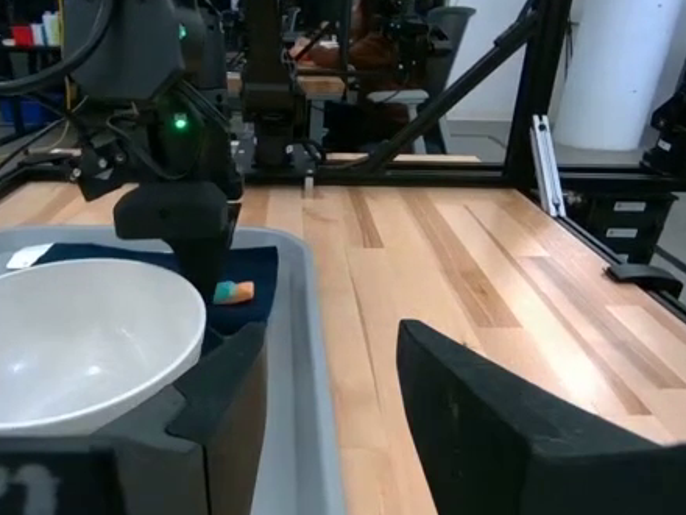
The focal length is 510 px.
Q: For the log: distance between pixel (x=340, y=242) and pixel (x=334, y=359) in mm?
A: 213 millimeters.
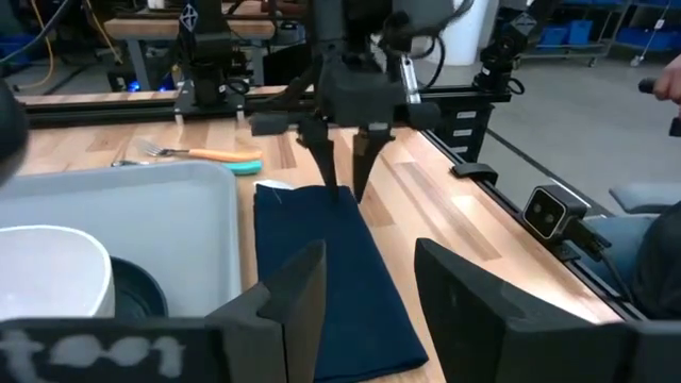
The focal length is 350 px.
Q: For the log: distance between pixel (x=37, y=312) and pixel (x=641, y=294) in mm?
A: 890 millimeters.
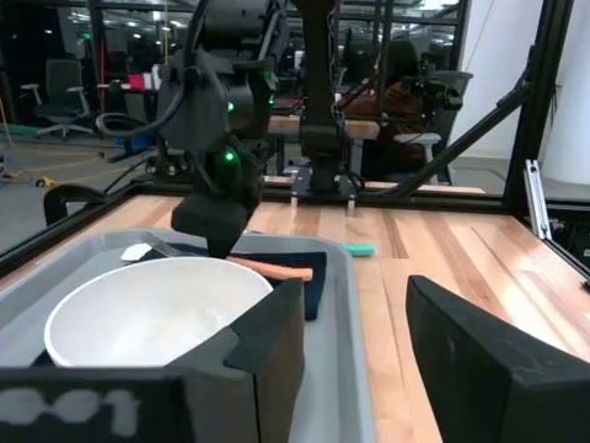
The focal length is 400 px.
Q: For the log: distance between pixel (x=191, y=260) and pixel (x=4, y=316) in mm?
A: 199 millimeters.
